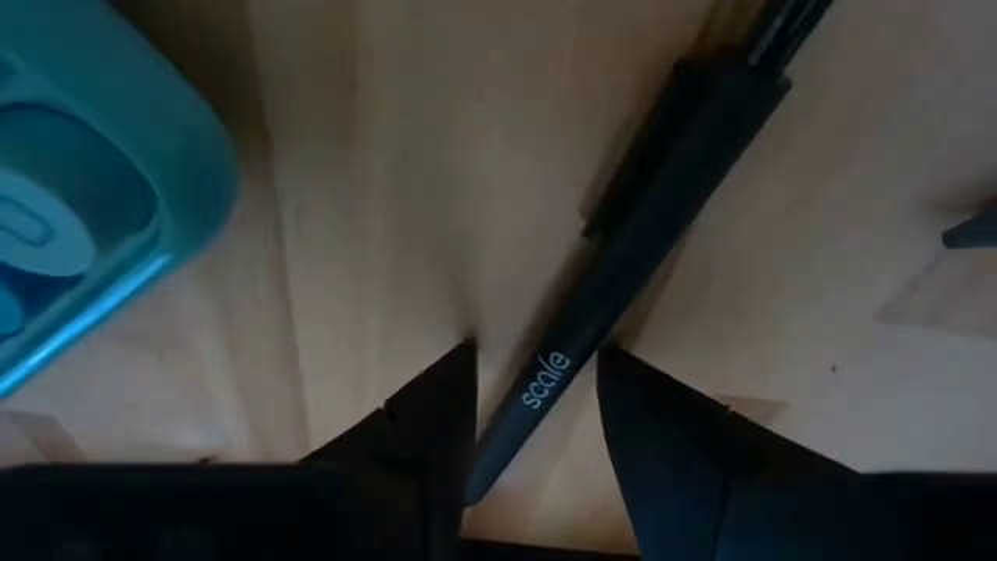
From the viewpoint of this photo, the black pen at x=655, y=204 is seven centimetres away.
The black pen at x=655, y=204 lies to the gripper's right.
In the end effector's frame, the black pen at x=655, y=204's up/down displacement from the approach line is four centimetres up.
